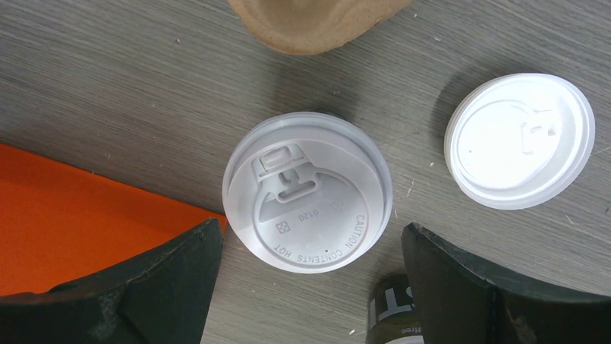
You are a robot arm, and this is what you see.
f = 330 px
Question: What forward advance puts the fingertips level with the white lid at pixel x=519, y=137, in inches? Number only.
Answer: 3.7

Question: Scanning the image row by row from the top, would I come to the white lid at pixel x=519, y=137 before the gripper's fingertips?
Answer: yes

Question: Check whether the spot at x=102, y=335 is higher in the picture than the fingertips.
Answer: no

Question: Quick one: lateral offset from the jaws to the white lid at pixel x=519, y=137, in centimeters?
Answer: 14.7 to the right

